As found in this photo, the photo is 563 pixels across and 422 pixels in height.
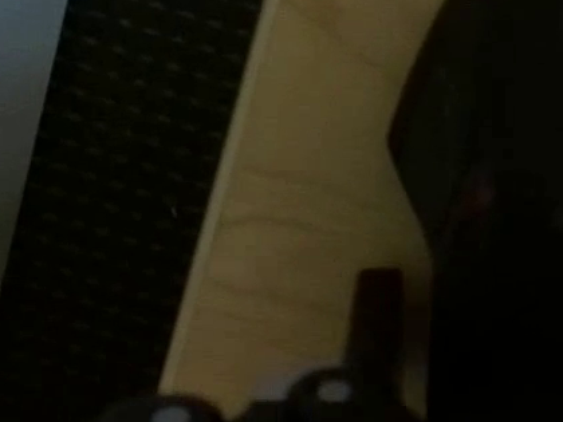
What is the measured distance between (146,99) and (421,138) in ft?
2.88

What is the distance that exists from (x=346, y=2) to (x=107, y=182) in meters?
0.89

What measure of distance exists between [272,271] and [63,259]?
36.02 inches

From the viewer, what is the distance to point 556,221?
123 mm

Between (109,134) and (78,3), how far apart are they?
0.13m

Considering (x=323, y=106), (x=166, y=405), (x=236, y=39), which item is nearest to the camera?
(x=166, y=405)

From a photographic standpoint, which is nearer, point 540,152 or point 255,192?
point 540,152

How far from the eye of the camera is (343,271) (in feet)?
0.54

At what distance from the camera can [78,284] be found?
1058mm

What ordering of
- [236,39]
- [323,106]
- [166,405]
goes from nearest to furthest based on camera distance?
1. [166,405]
2. [323,106]
3. [236,39]

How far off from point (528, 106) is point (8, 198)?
96.0cm

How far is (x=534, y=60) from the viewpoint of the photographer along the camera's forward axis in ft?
0.41

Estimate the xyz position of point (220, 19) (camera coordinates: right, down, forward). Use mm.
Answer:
(-56, -184, 968)

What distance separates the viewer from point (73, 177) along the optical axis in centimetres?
103.6

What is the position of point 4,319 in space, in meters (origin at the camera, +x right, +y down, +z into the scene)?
(-0.279, 0.112, 1.081)

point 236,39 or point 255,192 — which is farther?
point 236,39

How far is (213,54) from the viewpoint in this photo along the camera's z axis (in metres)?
0.98

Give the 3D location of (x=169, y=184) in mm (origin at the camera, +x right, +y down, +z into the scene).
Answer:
(-108, -27, 1016)

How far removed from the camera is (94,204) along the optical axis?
1037 mm

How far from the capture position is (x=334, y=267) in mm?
164

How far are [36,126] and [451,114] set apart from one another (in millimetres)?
950

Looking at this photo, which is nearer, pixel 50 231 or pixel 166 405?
pixel 166 405

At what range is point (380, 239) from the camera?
162mm
